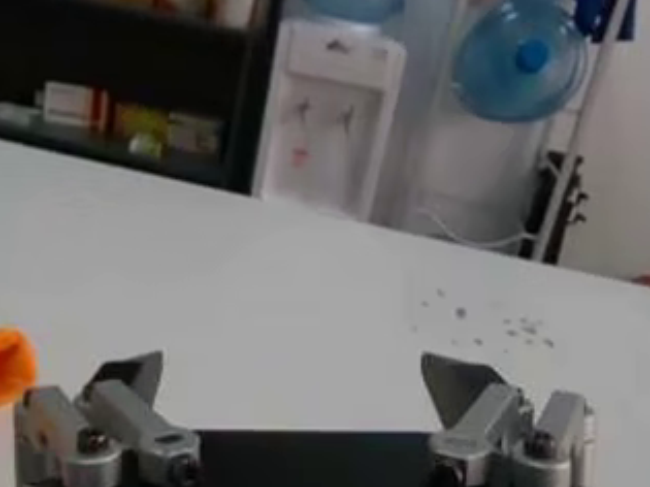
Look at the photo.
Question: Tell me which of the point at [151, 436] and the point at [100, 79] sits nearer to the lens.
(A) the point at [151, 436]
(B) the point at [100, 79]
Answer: A

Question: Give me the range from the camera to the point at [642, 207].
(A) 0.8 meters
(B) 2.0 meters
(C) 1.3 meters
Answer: B

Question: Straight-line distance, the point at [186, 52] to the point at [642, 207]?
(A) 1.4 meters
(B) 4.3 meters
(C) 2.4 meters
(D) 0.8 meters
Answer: A

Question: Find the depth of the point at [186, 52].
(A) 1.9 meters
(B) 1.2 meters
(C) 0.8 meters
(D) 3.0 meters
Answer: A

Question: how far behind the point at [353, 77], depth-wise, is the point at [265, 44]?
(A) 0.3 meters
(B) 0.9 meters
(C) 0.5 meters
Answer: A

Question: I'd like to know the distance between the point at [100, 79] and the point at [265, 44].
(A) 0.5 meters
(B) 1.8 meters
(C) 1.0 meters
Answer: A

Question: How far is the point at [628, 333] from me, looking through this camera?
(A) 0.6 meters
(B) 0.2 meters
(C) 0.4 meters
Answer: A

